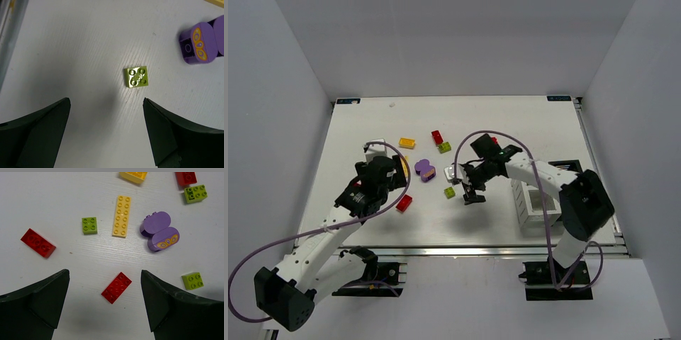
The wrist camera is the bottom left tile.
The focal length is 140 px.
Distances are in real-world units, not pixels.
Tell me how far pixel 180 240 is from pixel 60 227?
282mm

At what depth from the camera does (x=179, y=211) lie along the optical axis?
0.330 meters

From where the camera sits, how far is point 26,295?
0.256 ft

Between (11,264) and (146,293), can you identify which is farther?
(11,264)

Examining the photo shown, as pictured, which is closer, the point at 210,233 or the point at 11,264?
the point at 11,264

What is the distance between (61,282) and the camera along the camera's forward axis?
0.412 feet

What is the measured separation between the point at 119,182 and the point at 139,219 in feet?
0.343

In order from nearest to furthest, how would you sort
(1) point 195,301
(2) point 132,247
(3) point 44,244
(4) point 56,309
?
1. (1) point 195,301
2. (4) point 56,309
3. (3) point 44,244
4. (2) point 132,247

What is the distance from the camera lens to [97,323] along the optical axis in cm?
29.8

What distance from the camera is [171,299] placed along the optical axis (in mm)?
75

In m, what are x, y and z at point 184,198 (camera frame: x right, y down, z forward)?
(0.184, -0.146, 0.334)

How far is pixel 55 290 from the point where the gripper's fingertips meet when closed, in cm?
5.4

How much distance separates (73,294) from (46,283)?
213 mm

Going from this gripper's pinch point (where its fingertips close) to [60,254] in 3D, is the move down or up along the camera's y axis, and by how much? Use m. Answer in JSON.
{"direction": "up", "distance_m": 0.023}

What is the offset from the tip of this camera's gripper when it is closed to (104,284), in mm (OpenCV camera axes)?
(-5, 43, 157)

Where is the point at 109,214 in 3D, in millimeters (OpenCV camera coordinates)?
(2, -100, 322)

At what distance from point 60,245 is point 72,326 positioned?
17.9 cm

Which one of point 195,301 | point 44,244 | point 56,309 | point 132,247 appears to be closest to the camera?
point 195,301

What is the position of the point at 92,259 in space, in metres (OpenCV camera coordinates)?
(-0.038, 0.006, 0.310)

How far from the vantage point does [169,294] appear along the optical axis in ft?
0.263

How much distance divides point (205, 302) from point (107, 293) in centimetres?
23.5

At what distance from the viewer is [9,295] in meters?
0.078

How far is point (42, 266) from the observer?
305mm

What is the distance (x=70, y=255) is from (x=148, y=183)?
0.255 meters

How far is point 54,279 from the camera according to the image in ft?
0.364

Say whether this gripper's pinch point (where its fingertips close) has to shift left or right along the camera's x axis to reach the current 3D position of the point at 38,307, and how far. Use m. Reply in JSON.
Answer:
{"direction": "left", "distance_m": 0.040}

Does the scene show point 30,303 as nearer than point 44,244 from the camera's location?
Yes
